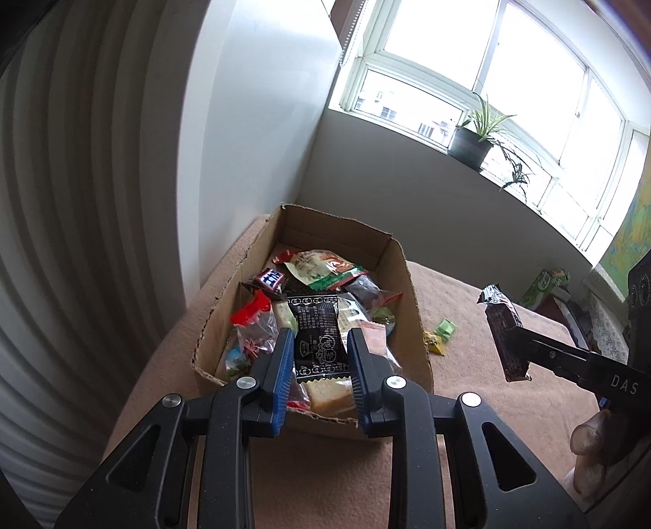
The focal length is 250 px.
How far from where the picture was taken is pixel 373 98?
1177 mm

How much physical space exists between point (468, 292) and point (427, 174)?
460 millimetres

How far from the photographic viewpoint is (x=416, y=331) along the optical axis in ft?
0.695

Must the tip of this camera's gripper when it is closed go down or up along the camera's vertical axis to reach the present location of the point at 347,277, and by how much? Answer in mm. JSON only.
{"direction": "up", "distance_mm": 28}

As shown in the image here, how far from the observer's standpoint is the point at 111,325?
251 mm

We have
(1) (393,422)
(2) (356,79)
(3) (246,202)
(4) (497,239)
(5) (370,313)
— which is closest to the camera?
(1) (393,422)

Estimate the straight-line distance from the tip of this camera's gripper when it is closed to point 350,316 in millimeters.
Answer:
93

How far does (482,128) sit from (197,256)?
87.9 cm

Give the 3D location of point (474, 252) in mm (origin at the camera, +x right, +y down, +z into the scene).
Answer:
(585, -70, 825)

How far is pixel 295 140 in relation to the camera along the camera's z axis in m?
0.481

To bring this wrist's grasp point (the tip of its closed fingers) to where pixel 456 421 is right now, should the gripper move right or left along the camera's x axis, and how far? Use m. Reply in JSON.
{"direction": "right", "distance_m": 0.044}

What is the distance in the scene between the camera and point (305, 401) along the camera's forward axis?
0.141 m

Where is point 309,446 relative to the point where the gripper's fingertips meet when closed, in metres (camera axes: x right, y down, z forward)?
(-0.009, 0.099, 0.027)

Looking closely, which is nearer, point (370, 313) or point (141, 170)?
point (141, 170)

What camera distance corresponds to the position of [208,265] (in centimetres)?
27.3

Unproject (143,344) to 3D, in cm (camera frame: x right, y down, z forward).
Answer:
(-28.6, 11.9, 31.8)

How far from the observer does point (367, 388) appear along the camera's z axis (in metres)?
0.076

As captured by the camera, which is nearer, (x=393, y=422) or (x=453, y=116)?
(x=393, y=422)

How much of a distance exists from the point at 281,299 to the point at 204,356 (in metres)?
0.091

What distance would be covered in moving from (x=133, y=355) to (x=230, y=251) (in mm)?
255

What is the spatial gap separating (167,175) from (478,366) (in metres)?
0.395

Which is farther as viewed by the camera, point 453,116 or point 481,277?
point 453,116

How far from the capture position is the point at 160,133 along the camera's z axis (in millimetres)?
122

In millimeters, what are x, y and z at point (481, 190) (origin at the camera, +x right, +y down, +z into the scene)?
(541, -271, 691)

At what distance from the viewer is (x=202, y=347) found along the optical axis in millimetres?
143

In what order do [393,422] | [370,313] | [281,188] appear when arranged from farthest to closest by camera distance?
1. [281,188]
2. [370,313]
3. [393,422]

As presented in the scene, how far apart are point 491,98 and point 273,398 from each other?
1.786m
